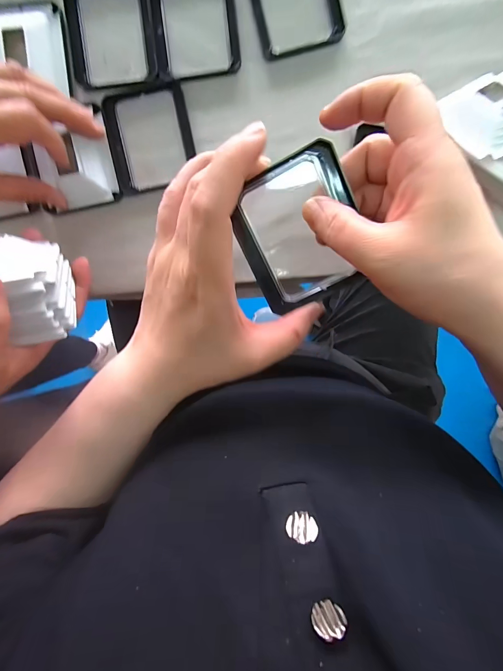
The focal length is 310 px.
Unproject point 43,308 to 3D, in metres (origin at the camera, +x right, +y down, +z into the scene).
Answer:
(-0.139, -0.018, 0.209)

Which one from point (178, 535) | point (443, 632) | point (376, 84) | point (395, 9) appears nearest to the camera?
point (443, 632)

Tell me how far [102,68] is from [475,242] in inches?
12.34

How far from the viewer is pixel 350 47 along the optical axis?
0.837 feet

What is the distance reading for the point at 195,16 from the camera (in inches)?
10.02

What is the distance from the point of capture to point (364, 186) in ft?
0.589

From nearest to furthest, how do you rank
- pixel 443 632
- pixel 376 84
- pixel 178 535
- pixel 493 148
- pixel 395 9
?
1. pixel 443 632
2. pixel 376 84
3. pixel 178 535
4. pixel 493 148
5. pixel 395 9

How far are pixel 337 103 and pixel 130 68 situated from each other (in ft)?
0.673

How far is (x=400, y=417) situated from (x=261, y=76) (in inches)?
11.50

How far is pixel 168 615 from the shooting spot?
13.7 centimetres

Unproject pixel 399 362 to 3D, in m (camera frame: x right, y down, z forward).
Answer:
(0.192, 0.035, 0.406)

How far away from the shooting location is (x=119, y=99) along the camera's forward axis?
0.260 m

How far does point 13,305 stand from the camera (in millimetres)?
200

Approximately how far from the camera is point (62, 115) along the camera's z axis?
232 millimetres

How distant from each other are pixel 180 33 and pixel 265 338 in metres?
0.270

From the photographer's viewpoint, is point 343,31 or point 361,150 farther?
point 343,31

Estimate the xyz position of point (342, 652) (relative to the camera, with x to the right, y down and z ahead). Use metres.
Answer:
(0.036, 0.124, 0.123)

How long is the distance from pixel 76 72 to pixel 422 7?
287 mm

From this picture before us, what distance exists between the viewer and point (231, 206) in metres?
0.136

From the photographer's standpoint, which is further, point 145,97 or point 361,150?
point 145,97

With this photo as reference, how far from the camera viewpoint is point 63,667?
12.6 cm

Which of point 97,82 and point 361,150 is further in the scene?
point 97,82

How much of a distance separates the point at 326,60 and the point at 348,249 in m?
0.212
